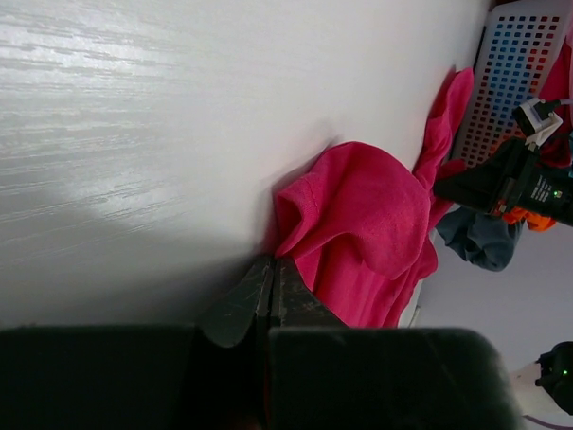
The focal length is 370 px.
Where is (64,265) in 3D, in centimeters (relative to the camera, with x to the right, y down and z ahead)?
(-4.5, 1.0, 7.5)

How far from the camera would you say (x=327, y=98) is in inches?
6.26

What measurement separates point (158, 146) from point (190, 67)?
0.068 ft

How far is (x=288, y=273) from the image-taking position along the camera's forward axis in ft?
0.376

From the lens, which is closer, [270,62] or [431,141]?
[270,62]

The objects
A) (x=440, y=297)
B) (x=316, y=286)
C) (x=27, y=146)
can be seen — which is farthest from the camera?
(x=440, y=297)

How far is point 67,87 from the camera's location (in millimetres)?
66

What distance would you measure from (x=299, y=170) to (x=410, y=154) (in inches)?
8.58

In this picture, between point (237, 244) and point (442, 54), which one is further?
point (442, 54)

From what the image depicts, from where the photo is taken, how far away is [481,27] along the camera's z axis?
55.1cm

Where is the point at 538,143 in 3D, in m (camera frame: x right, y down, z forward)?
(0.309, -0.088, 0.446)

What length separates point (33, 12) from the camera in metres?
0.059

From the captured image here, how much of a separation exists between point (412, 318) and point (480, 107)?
1.851 ft

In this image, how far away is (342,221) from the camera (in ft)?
0.485

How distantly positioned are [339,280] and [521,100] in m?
0.533

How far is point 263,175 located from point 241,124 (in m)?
0.024

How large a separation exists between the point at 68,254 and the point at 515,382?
2.316 feet

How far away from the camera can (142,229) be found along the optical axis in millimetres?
91

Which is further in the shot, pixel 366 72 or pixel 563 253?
pixel 563 253

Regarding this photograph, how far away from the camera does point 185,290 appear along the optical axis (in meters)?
0.111

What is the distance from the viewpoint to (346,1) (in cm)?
14.9

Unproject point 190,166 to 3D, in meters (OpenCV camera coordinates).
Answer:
(-0.025, -0.013, 0.099)

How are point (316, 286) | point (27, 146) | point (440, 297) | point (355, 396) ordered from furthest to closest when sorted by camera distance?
point (440, 297) → point (316, 286) → point (27, 146) → point (355, 396)
